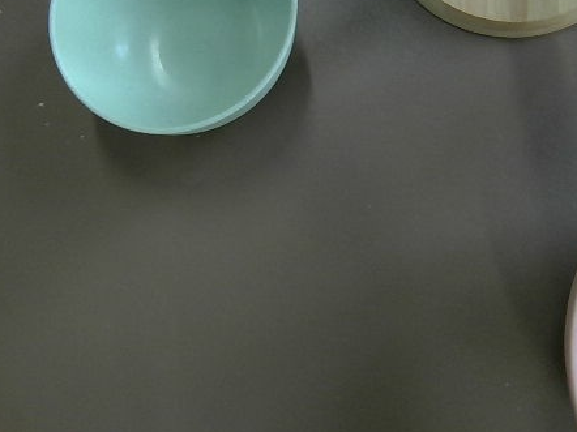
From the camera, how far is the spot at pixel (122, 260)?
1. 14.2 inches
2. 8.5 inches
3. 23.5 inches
1.
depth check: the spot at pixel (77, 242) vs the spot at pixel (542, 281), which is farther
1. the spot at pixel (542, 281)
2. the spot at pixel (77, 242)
2.
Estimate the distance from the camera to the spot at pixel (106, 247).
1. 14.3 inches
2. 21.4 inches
1.
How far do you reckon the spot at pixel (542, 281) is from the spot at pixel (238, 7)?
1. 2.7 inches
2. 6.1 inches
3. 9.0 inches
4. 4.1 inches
3.
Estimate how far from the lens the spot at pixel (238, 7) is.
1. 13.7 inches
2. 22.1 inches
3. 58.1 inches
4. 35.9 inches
1.
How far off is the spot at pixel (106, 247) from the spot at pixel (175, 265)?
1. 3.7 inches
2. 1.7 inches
2.
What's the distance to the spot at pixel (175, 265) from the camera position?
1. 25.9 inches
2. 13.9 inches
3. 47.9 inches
2.
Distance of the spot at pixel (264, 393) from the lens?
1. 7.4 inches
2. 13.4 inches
2.
